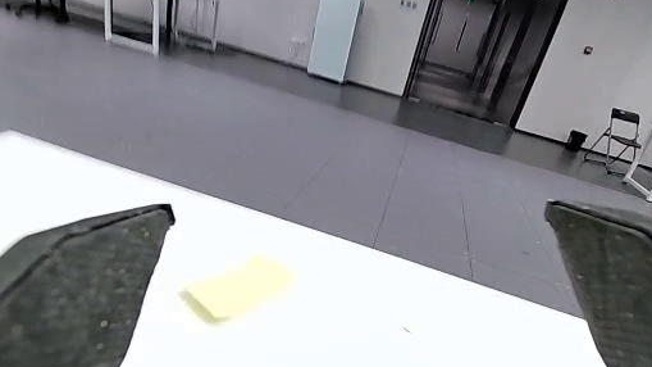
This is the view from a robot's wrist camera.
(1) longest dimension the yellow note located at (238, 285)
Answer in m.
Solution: 0.095 metres or so.
